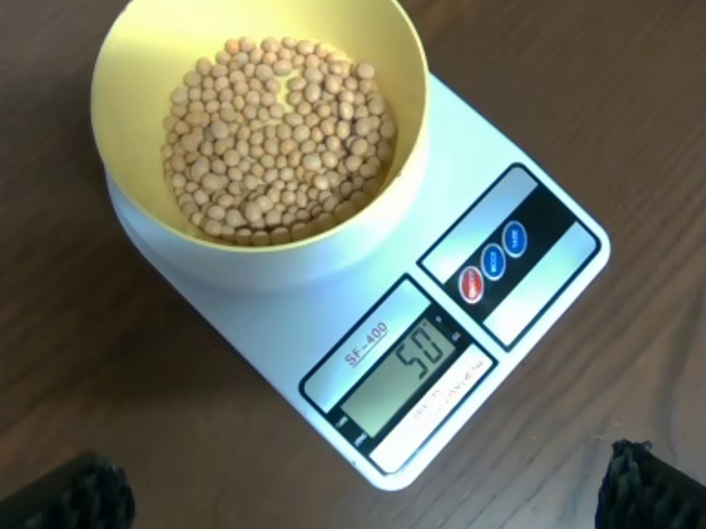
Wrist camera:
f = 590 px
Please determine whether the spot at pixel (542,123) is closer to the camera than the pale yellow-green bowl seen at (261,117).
no

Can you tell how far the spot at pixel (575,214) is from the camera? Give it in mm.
268 millimeters

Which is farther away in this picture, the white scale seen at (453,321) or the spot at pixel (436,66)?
the spot at pixel (436,66)

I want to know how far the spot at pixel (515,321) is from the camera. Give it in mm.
258 millimeters

